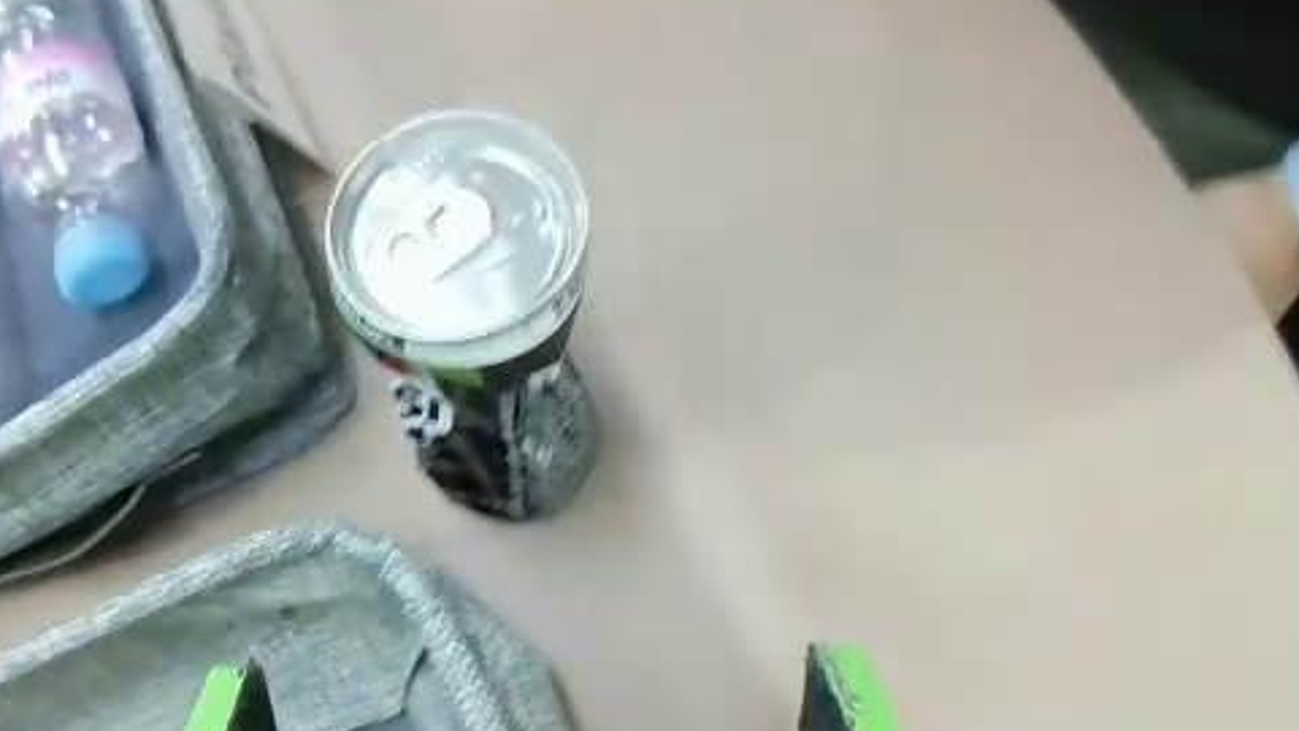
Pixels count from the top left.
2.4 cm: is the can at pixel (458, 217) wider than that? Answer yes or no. Yes
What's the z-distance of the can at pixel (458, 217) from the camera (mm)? 196
